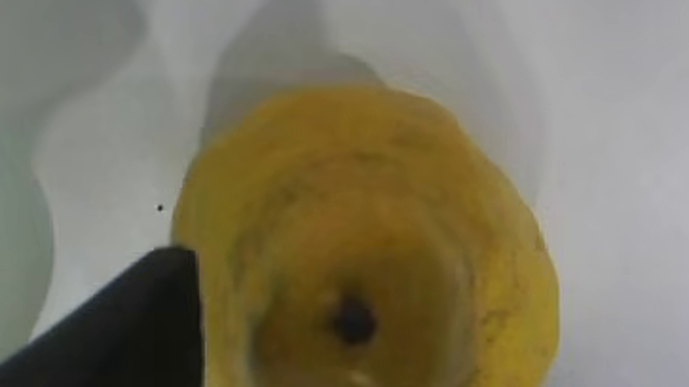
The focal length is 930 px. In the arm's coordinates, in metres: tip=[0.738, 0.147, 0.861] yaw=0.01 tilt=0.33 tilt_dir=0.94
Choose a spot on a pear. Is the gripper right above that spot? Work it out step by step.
Pear: pixel (365, 298)
Spot straight below the gripper: (466, 298)
Error right in the image: about -0.014 m
Error up in the image: about 0.003 m
Image right, in the arm's axes = (cos(yaw), sin(yaw)) = (cos(0.01), sin(0.01)) = (1.000, 0.010)
Image up, in the arm's axes = (-sin(yaw), cos(yaw)) = (-0.010, 1.000)
Move = error right * image right + error up * image up = -0.014 * (1.000, 0.010) + 0.003 * (-0.010, 1.000) = (-0.014, 0.003) m
New position = tip + move = (0.738, 0.147) + (-0.014, 0.003) = (0.724, 0.150) m
Length of the move = sqrt((-0.014)^2 + 0.003^2) = 0.014 m
Lined up (within 0.02 m)? 0.014 < 0.02, so yes
